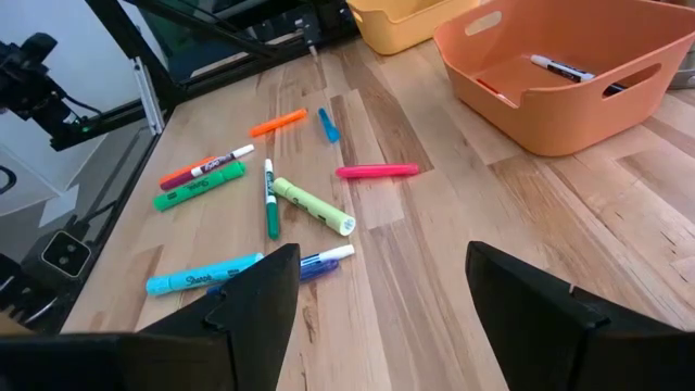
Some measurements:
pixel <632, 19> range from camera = 31.4 cm.
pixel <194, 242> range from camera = 38.5 cm.
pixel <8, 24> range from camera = 245.8 cm.
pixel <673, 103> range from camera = 31.4 cm.
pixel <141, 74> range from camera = 66.9 cm.
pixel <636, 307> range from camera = 20.9 cm.
